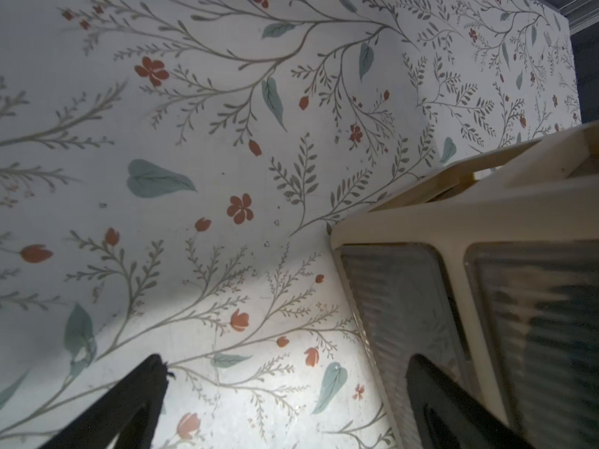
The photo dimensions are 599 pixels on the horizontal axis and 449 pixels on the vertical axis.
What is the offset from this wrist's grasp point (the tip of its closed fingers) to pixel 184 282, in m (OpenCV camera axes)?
(-0.055, -0.022, 0.034)

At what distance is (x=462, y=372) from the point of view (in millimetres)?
117

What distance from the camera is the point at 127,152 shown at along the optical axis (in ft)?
0.39

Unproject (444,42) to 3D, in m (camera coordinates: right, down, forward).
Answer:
(0.146, -0.173, 0.264)

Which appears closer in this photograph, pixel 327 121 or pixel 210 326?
pixel 210 326

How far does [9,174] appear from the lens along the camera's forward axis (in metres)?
0.10

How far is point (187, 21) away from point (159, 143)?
0.227 feet

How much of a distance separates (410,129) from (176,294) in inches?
8.70

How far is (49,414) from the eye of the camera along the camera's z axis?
0.10 m

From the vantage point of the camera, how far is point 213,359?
0.13m

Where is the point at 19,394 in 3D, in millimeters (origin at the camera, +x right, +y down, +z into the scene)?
(-114, 65, 96)

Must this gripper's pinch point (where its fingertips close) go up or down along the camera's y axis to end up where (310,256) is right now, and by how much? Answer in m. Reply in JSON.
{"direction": "up", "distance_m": 0.030}

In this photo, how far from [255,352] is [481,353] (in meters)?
0.11

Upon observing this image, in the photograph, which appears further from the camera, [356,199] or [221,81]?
[356,199]

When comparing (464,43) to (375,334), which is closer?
(375,334)

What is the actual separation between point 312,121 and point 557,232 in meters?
0.14

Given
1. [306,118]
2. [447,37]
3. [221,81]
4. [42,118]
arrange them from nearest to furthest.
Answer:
1. [42,118]
2. [221,81]
3. [306,118]
4. [447,37]

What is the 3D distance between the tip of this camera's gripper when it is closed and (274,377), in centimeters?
6.7

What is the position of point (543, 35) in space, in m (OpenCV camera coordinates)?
(0.356, -0.260, 0.390)

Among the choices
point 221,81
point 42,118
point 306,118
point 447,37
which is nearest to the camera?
point 42,118

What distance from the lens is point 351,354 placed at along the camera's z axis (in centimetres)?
18.1

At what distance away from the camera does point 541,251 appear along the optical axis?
8.0 cm

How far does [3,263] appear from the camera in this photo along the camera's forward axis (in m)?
0.10

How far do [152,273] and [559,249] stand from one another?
0.510 ft

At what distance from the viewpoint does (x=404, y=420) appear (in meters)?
0.17

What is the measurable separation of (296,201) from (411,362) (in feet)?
0.34

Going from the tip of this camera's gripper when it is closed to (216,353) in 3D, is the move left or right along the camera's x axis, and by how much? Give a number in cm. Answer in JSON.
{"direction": "left", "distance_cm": 4.0}
